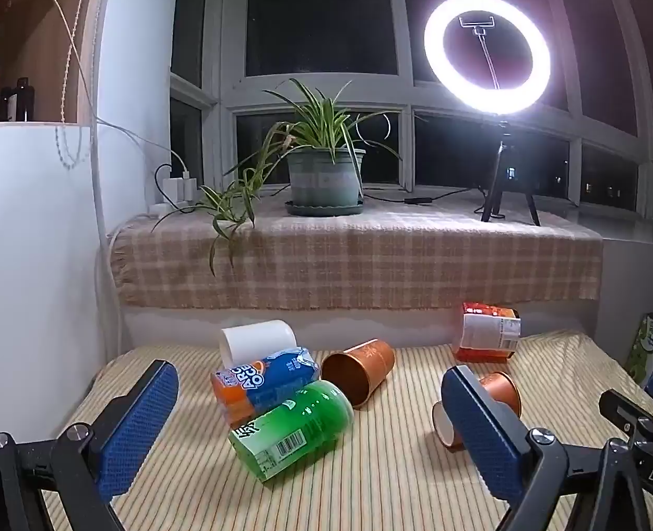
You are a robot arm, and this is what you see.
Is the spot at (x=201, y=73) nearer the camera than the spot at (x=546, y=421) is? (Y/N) N
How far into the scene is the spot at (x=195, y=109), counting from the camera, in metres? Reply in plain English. The spot at (x=195, y=109) is at a depth of 0.966 m.
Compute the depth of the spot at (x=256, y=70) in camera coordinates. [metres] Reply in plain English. The depth of the spot at (x=256, y=70) is 1.043 m.
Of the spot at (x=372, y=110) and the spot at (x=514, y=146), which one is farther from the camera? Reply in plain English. For the spot at (x=514, y=146) versus the spot at (x=372, y=110), the deeper object is the spot at (x=372, y=110).
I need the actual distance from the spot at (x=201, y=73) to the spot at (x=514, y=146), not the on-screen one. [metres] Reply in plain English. The vector from the spot at (x=201, y=73) to the spot at (x=514, y=146) has a length of 1.052 m.
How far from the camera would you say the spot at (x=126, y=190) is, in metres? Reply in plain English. Relative to the camera, the spot at (x=126, y=190) sits at a depth of 0.521 m.
